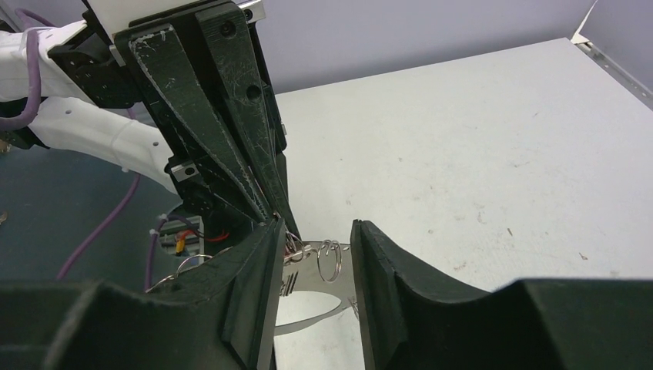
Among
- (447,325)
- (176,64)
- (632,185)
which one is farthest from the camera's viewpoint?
(632,185)

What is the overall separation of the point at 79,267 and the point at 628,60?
103.7 centimetres

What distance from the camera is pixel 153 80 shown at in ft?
0.506

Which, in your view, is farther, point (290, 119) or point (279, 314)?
point (290, 119)

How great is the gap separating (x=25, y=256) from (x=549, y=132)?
0.862 m

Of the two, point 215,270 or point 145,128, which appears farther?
point 145,128

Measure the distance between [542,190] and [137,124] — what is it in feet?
1.899

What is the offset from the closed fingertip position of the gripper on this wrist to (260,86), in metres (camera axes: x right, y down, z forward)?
(-0.030, -0.069, 0.023)

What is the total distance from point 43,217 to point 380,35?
66.8cm

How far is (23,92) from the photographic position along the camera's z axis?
0.348 meters

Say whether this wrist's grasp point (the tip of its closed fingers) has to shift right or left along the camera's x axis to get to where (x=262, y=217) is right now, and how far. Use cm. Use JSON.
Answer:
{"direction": "left", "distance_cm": 2.8}

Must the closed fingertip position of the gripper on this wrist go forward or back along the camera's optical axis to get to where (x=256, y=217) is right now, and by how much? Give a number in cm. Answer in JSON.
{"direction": "forward", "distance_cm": 3.7}

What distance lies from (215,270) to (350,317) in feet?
1.197

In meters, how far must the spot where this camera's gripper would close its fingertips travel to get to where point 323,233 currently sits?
0.341

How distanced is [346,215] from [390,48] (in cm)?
37.7

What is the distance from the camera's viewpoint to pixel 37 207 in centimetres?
54.9

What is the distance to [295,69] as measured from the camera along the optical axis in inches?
26.13

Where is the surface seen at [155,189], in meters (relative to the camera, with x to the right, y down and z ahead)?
(-0.281, 0.008, 0.553)

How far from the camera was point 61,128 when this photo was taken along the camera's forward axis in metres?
0.398

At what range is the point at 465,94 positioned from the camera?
25.13 inches

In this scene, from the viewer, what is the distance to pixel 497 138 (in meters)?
0.569

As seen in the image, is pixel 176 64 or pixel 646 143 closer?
pixel 176 64

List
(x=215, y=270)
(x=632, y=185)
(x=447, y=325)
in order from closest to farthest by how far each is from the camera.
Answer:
(x=447, y=325)
(x=215, y=270)
(x=632, y=185)

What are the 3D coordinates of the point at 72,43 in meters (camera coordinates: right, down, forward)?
(-0.208, -0.116, 0.273)

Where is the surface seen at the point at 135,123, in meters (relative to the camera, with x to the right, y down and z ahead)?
(-0.237, -0.076, 0.418)

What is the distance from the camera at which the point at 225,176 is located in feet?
0.643

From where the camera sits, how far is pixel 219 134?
16.7 centimetres
